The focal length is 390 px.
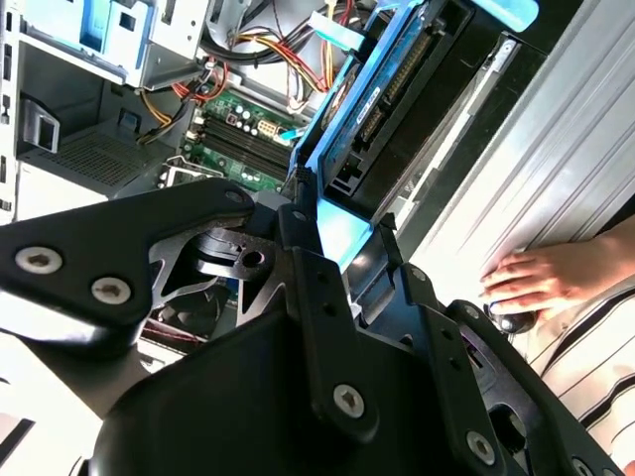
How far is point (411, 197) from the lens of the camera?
313 mm

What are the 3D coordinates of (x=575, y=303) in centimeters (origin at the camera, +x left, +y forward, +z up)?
(-31.5, 47.1, -8.2)

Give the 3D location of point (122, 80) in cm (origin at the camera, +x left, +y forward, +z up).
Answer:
(14.5, 29.1, 11.6)

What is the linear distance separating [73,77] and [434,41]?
0.399m

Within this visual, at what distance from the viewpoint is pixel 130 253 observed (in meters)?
0.075

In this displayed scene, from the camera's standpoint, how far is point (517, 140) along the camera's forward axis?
1.458 ft

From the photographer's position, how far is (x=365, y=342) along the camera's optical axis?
0.089 metres

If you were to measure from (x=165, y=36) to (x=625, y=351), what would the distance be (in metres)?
0.696

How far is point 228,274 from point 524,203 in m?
0.465

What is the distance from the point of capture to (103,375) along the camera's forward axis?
6.4 centimetres

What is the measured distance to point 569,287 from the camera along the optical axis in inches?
18.11

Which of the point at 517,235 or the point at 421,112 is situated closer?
the point at 421,112

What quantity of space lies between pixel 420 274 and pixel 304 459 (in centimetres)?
7.8

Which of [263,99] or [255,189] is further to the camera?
[255,189]

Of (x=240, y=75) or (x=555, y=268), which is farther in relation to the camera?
(x=555, y=268)

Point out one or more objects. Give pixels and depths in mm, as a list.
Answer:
- ridged metal worktop (556, 149): 444 mm

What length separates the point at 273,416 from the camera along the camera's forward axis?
63 mm

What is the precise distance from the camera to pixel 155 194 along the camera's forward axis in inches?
3.68
